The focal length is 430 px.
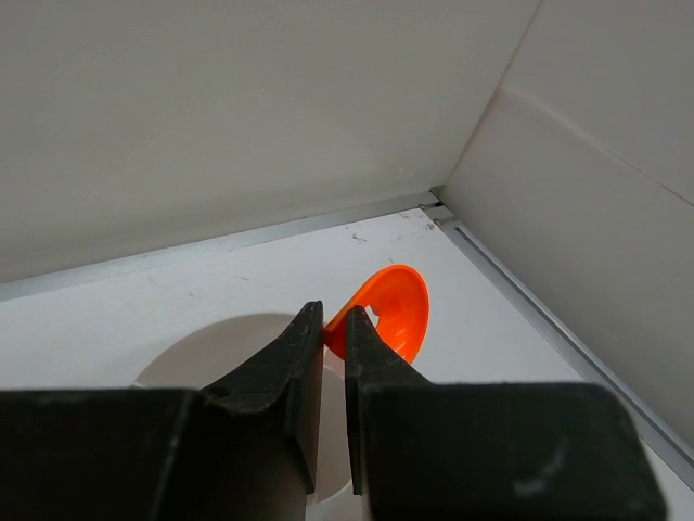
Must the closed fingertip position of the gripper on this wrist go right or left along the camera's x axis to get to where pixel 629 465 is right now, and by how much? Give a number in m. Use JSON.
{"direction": "right", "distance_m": 0.026}

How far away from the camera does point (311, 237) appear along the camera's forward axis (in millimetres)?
424

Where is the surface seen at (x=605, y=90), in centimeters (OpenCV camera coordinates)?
(24.6, -16.9, 40.4)

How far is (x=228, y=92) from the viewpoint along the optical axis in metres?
0.317

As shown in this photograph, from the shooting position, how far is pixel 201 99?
30.9 cm

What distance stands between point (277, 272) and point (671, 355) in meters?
0.383

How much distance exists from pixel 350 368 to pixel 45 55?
269mm

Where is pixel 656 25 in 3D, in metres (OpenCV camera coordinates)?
(0.264, -0.207, 0.362)

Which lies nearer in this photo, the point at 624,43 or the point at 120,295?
the point at 120,295

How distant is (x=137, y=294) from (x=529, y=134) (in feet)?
1.415

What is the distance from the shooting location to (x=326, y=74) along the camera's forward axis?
0.354 m

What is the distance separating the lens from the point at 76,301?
0.307m

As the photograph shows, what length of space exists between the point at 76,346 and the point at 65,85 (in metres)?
0.167

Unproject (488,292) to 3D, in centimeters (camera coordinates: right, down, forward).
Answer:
(14.4, 2.7, 44.0)

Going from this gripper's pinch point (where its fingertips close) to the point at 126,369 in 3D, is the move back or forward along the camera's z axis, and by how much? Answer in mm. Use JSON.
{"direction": "forward", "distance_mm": 133}

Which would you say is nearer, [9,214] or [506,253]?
[9,214]

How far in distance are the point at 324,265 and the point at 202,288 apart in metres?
0.114

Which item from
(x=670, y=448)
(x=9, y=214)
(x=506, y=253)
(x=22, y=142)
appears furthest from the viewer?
(x=506, y=253)

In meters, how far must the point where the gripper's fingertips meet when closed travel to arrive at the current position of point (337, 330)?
0.020

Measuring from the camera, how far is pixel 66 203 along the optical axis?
1.017ft

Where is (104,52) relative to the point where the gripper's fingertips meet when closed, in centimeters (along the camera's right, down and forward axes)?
(-14.2, -14.5, 10.4)

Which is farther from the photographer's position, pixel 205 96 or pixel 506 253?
pixel 506 253

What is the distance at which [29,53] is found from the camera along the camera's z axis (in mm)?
234

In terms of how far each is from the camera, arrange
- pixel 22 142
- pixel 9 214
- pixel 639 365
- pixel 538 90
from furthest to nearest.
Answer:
pixel 538 90
pixel 639 365
pixel 9 214
pixel 22 142

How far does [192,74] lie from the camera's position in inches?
11.50

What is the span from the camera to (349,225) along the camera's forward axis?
1.487 feet

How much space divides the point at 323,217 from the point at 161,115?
0.198 metres
